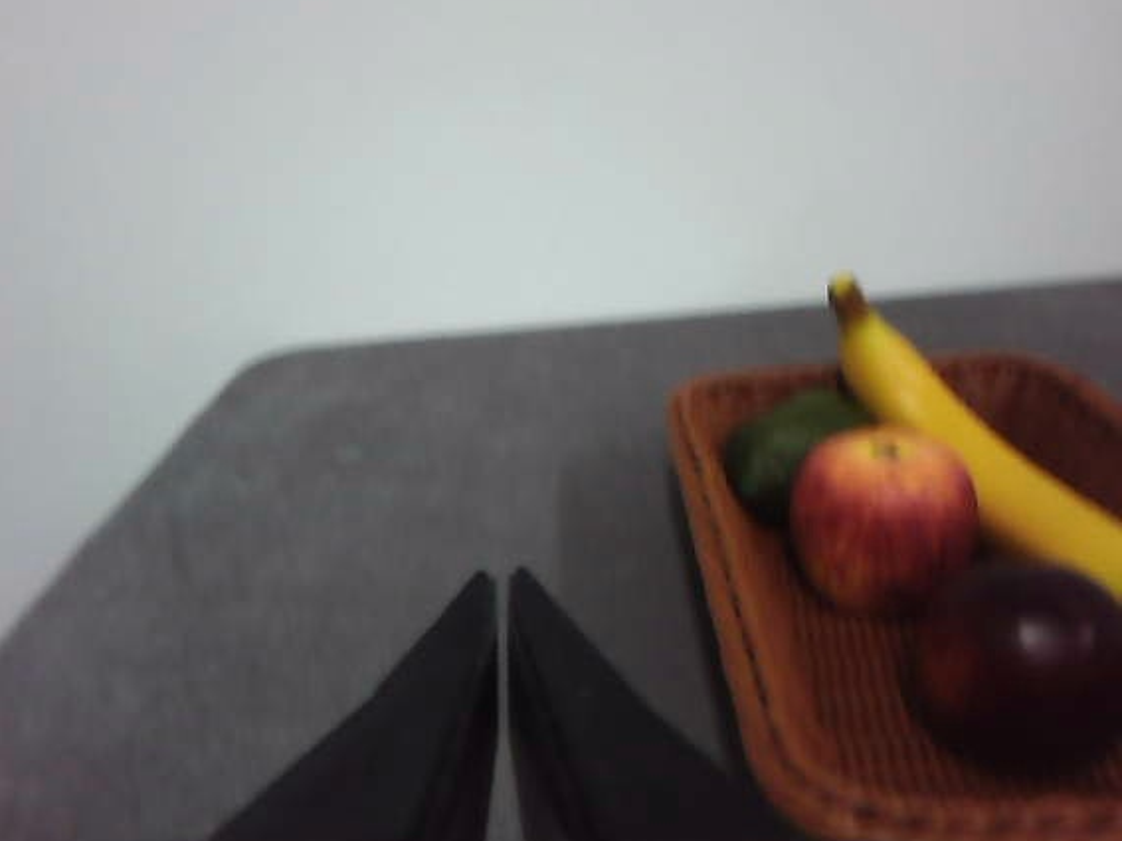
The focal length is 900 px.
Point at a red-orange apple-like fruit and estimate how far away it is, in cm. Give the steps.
Pixel: (881, 493)
Opposite edges: (884, 424), (884, 612)
Span in pixels = 612 − 424 = 188 px
True span ≈ 7.4 cm
Distance = focal length × true span / span in pixels = 900 × 7.4 / 188 = 35.4 cm
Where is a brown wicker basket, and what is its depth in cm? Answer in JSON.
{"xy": [841, 756], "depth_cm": 30.2}
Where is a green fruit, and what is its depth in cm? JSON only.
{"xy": [762, 454], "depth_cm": 40.8}
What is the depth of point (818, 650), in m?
0.349
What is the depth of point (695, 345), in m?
0.692
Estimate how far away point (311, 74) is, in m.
0.684
